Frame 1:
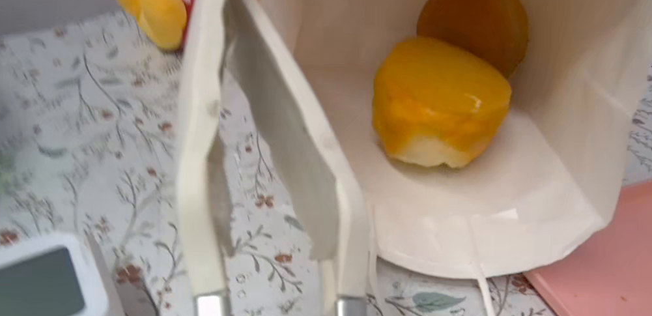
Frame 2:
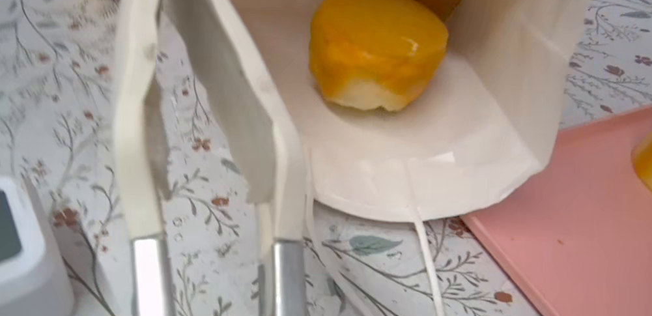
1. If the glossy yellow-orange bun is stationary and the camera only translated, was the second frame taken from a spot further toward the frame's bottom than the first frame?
yes
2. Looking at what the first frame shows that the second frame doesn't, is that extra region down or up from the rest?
up
